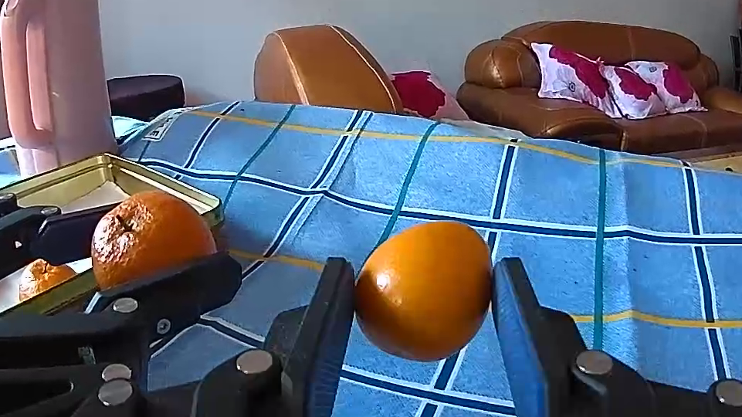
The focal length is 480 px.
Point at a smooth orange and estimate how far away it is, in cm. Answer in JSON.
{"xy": [424, 287], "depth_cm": 11.1}
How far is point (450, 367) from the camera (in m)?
0.230
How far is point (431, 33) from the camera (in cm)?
271.1
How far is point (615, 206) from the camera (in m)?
0.333
